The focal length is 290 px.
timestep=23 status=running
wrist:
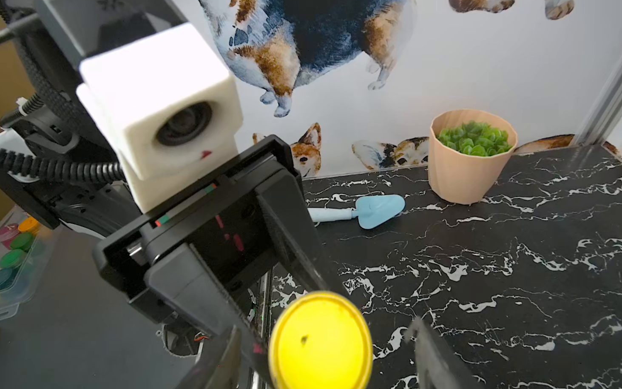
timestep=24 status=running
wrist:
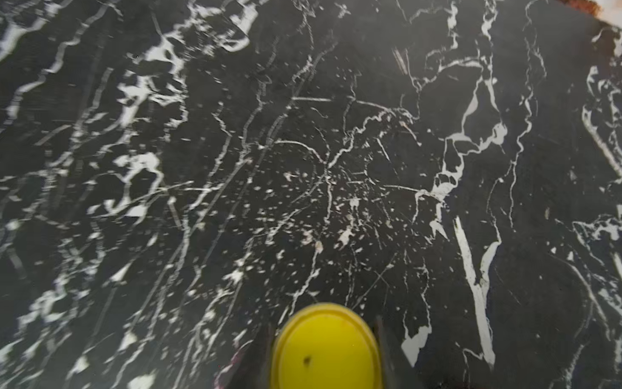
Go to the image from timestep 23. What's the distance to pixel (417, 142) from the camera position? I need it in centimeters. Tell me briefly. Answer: I'd say 61.6 cm.
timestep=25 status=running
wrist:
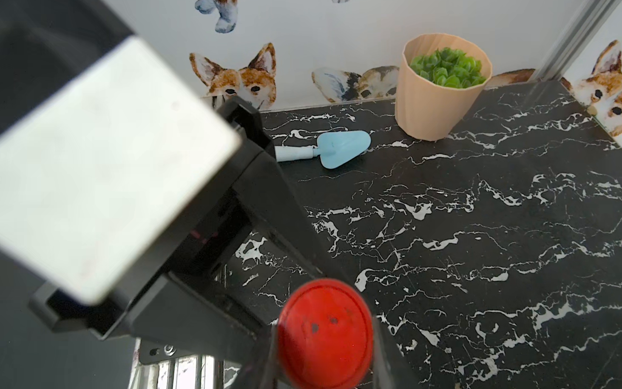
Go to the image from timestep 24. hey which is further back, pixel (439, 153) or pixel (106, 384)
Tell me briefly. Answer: Pixel (439, 153), I'd say.
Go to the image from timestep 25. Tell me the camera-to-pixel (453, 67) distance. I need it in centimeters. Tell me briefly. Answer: I'd say 39.6 cm.
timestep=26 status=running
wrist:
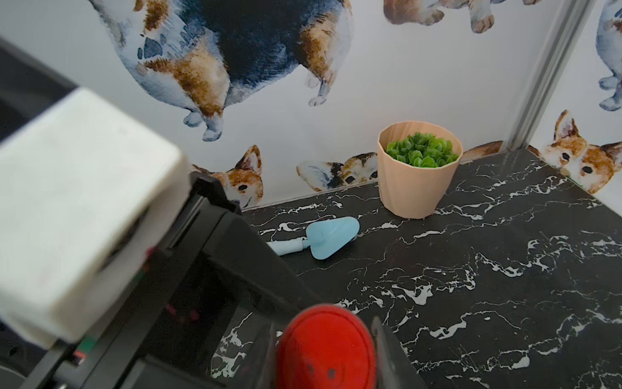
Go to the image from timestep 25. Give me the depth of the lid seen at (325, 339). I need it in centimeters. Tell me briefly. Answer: The depth is 8.9 cm.
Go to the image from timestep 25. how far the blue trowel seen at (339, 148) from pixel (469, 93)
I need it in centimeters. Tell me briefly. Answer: Just about 20.4 cm.
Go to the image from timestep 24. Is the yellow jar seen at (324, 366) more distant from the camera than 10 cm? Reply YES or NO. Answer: NO
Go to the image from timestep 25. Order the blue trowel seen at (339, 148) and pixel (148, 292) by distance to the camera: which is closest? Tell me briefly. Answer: Pixel (148, 292), I think.
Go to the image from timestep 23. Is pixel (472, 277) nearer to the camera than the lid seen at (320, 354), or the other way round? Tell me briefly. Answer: Should be the lid seen at (320, 354).
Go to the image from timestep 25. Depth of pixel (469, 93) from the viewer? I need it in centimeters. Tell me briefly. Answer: Roughly 38.2 cm.
